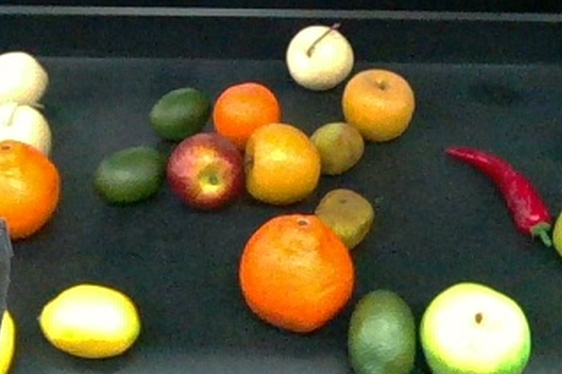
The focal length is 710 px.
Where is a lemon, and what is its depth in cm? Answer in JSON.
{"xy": [89, 321], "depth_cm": 57.3}
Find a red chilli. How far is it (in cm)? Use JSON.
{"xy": [529, 212], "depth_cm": 70.9}
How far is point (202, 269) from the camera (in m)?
0.671
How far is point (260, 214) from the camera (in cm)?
73.4
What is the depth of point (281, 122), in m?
0.894
